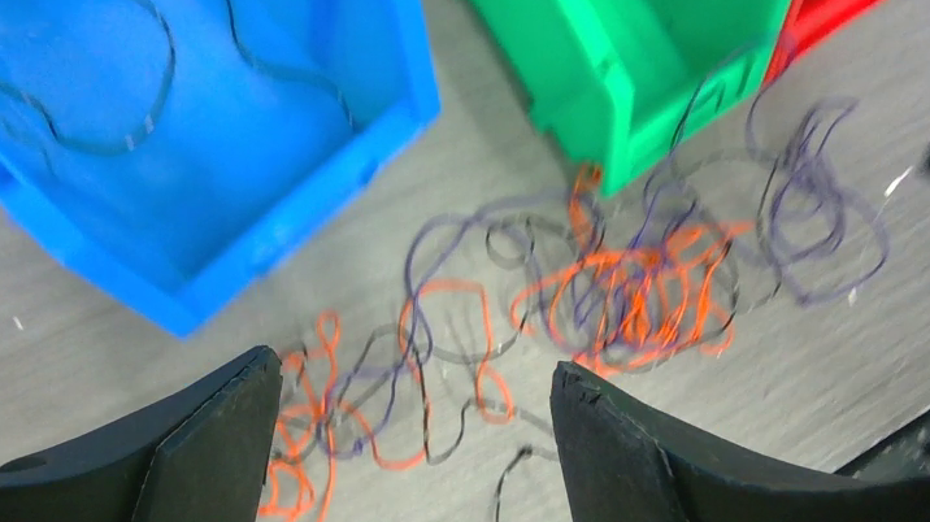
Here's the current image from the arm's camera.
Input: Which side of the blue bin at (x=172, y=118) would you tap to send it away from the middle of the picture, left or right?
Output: Right.
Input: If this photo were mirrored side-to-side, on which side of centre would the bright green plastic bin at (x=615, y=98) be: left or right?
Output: Left.
